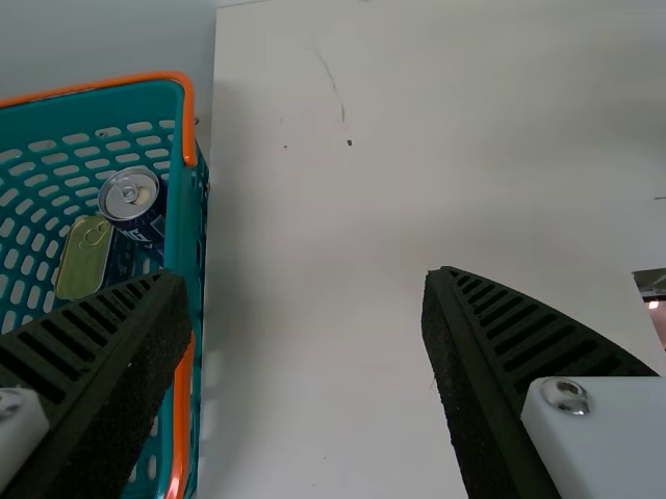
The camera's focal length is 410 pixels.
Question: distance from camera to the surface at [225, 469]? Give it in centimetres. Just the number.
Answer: 25.9

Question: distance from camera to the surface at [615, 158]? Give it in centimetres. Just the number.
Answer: 33.1

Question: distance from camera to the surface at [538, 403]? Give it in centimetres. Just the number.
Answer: 6.6

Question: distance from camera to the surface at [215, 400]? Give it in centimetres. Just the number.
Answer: 27.8

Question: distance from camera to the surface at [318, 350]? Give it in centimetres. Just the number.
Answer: 28.6

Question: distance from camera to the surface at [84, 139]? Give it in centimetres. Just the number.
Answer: 41.6

